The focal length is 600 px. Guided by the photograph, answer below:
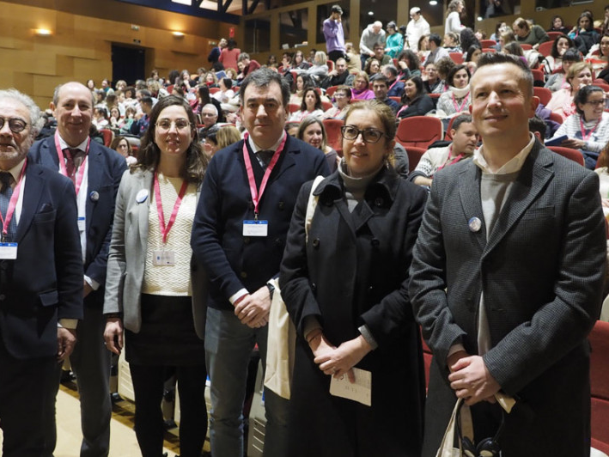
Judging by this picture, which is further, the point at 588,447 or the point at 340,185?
the point at 340,185

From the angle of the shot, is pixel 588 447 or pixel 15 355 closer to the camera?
pixel 588 447

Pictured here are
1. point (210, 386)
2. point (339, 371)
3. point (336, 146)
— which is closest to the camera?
point (339, 371)

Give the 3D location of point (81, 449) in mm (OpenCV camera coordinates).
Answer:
(-788, 781, 2072)

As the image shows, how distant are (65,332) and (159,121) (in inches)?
29.6

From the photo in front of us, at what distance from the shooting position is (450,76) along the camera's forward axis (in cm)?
599

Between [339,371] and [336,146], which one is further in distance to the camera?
[336,146]

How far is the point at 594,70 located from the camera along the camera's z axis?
22.3ft

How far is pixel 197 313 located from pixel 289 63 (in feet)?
35.4

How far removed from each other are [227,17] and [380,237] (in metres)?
17.9

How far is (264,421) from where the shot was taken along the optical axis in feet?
7.26

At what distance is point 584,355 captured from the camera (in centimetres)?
123

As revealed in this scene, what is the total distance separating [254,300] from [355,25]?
1442 centimetres

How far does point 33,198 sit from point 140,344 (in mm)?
585

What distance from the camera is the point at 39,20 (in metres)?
14.7

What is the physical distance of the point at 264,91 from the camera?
1.86 meters

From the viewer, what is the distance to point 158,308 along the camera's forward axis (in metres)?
1.94

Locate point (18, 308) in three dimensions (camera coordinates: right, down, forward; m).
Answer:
(-0.79, 0.22, 1.61)

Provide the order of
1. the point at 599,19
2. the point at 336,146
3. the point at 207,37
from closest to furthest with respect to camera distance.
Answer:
1. the point at 336,146
2. the point at 599,19
3. the point at 207,37

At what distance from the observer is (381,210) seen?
61.0 inches

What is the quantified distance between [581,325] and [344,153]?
71cm

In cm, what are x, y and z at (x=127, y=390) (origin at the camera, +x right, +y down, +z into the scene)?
(-86, 78, 285)

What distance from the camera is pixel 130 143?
242 inches
